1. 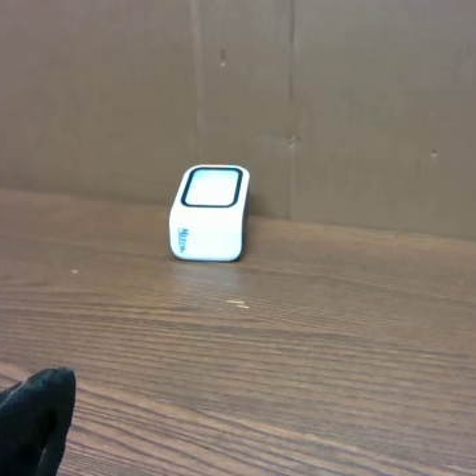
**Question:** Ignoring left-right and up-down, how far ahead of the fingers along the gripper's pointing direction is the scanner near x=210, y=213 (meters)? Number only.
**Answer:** 0.415

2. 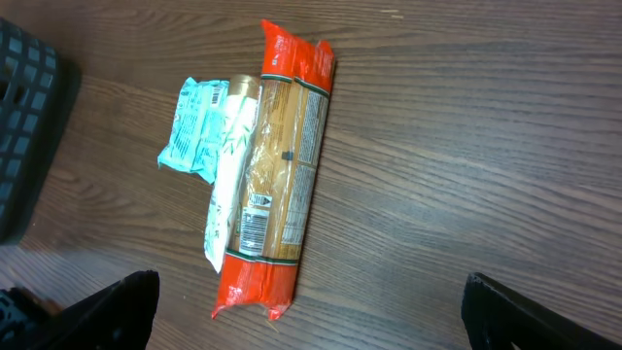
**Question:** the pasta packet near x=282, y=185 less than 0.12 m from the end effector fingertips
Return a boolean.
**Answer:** false

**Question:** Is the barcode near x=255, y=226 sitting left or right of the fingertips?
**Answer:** left

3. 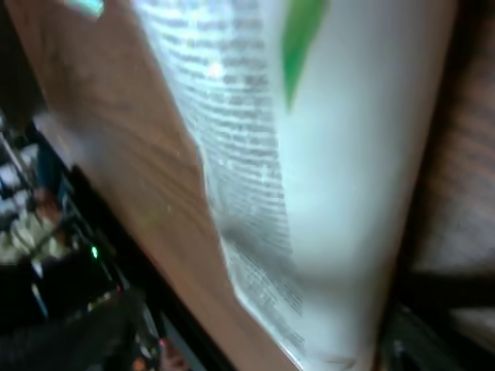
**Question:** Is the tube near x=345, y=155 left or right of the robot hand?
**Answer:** right

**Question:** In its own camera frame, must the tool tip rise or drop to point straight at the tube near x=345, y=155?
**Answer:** up

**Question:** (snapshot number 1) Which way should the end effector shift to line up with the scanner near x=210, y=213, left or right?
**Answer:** left

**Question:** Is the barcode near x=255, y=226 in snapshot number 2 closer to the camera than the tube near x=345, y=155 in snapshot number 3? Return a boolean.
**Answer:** false

